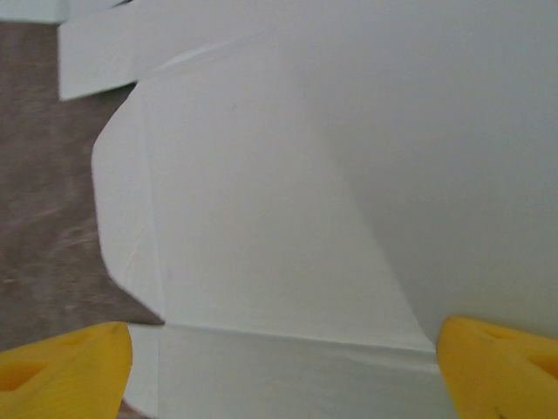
Pick the farther one: the spot at pixel 182,37 or the spot at pixel 312,318.
spot at pixel 182,37
Pick the farther one: the spot at pixel 336,106 or the spot at pixel 142,66.
spot at pixel 142,66
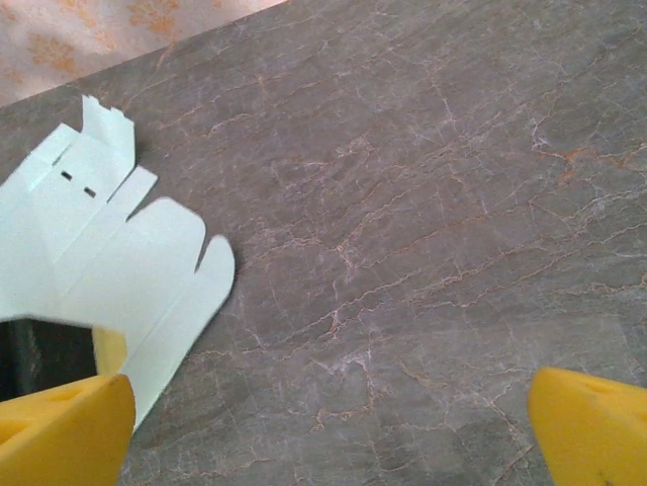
Pick the farther one: the spot at pixel 72,417 or the spot at pixel 238,90.
spot at pixel 238,90
Pick the farther one: the spot at pixel 54,310 or the spot at pixel 589,240.
spot at pixel 54,310
